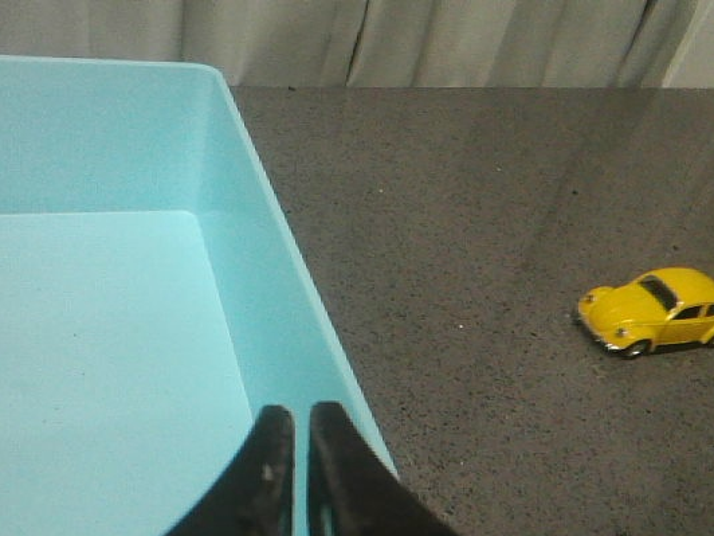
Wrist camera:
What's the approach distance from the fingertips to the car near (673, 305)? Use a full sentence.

The fingertips would draw even with the car near (673, 305) after a forward move of 28 centimeters.

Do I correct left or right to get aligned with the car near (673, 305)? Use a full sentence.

To bring the tool in line with the car near (673, 305), nudge it right.

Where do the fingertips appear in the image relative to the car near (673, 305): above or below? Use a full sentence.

In the image, the fingertips are below the car near (673, 305).

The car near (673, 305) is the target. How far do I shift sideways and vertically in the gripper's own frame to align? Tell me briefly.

Shift 24 centimeters right and 8 centimeters down.

